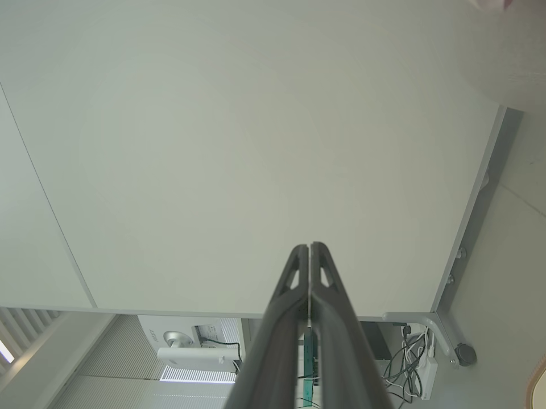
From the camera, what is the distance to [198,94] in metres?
0.682

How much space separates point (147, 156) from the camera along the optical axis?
0.762 metres

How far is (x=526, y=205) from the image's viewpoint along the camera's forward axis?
58.3cm

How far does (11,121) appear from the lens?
0.758 m

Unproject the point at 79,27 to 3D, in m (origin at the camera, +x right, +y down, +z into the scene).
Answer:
(-0.409, -0.375, 0.655)

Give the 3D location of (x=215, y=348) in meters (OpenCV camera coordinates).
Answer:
(-0.276, 0.697, 1.331)

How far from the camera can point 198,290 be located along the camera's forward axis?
0.932m

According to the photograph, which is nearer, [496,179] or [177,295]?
[496,179]

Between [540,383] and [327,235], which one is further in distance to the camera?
[327,235]

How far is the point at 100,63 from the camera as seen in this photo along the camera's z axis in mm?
681

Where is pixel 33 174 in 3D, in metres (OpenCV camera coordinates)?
(-0.637, -0.078, 0.816)

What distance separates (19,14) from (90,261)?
646mm

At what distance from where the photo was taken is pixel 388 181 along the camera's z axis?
27.86 inches

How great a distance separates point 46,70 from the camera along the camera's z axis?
0.701 m

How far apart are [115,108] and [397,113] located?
66.7 cm

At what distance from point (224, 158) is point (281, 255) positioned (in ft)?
1.062

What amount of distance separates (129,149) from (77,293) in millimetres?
588

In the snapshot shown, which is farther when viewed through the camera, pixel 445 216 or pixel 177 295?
pixel 177 295

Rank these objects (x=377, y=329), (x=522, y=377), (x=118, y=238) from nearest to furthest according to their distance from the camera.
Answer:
(x=522, y=377), (x=118, y=238), (x=377, y=329)

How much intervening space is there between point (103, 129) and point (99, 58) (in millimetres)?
156

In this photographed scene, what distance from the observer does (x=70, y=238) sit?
0.896m

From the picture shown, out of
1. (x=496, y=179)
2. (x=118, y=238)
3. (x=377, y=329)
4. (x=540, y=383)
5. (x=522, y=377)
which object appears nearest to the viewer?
(x=540, y=383)

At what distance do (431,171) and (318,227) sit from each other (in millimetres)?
333
